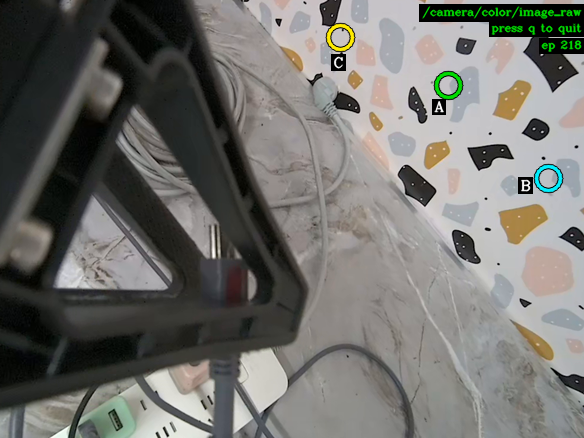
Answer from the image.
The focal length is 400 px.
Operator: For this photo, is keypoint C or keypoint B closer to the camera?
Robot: Keypoint B
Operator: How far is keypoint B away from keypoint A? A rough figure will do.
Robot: 14 centimeters
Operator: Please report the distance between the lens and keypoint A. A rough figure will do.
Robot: 52 centimeters
